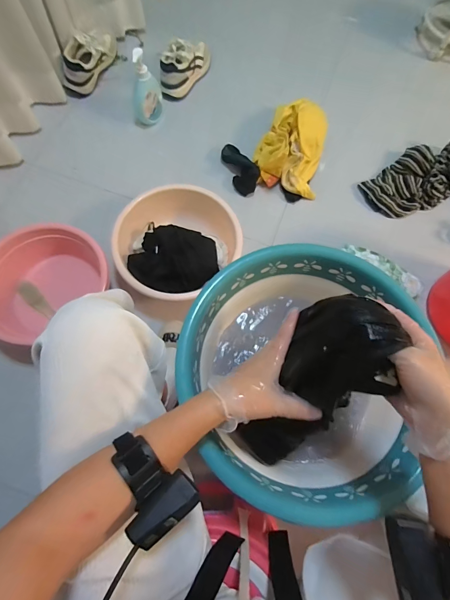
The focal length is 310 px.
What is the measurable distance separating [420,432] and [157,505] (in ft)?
0.84

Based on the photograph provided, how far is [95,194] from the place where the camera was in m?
1.01

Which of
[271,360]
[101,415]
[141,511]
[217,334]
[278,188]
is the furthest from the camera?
[278,188]

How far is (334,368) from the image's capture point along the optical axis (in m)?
0.33

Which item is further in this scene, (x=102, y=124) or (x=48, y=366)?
(x=102, y=124)

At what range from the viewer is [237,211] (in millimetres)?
990

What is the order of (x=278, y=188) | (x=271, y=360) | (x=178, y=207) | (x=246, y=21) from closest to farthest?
(x=271, y=360) < (x=178, y=207) < (x=278, y=188) < (x=246, y=21)

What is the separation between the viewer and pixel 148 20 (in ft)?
4.50

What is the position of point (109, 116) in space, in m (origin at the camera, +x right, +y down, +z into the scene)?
(-0.398, -0.634, 1.079)

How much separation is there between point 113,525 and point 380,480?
33.0 centimetres

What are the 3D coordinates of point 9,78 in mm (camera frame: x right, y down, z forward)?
(-616, -635, 894)

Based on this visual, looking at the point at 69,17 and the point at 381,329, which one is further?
the point at 69,17

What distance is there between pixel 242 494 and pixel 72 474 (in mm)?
198

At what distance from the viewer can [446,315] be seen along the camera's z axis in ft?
2.63

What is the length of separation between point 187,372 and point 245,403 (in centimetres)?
11.1

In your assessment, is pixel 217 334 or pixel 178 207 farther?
pixel 178 207

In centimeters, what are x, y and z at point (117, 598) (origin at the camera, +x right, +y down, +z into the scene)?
(-11.0, 30.7, 32.2)

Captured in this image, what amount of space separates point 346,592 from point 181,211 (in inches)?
33.19

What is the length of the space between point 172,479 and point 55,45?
4.157 feet

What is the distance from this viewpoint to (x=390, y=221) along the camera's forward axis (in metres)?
0.97

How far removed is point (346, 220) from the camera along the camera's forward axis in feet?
3.26

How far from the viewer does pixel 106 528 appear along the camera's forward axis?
28.9cm

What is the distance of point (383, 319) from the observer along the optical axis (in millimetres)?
325
